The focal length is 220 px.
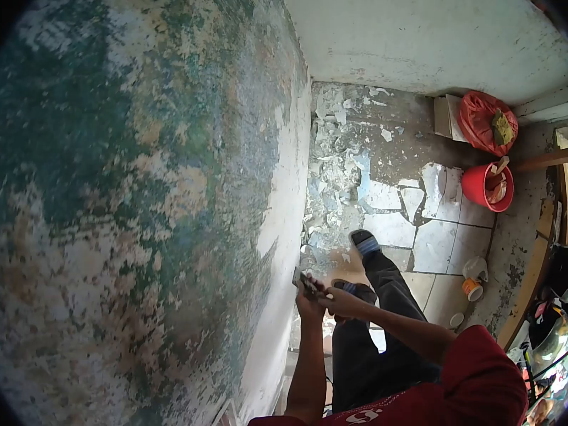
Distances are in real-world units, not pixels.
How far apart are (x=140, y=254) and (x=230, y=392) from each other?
1.486ft

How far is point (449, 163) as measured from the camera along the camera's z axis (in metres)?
0.935

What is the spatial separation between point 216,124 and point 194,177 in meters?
0.088

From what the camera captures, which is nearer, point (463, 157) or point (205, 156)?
point (205, 156)

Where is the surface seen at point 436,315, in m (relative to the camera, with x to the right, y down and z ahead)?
(0.975, 0.644, 1.025)

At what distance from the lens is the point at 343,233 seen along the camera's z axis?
1.128 metres

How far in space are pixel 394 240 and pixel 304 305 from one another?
0.780 metres

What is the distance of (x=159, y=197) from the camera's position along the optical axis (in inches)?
7.91

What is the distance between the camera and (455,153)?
2.980ft

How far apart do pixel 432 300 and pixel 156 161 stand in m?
1.462

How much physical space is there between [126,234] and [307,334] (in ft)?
1.472

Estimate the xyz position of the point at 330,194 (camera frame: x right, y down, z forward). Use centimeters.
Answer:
(24.2, -9.8, 112.0)

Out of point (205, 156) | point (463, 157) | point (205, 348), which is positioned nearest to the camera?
point (205, 156)

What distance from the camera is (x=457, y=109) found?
711mm

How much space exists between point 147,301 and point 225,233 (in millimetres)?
189

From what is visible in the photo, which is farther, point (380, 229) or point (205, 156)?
point (380, 229)

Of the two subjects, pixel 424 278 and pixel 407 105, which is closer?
pixel 407 105

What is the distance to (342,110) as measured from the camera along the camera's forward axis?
101.3 cm

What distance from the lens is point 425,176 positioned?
3.222 feet

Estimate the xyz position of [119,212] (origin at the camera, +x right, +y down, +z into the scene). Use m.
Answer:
(-0.144, -0.002, 0.150)

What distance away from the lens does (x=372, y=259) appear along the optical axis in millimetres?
1009

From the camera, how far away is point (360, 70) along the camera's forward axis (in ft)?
2.682

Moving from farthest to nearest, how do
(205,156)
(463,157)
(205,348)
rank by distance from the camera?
(463,157) → (205,348) → (205,156)
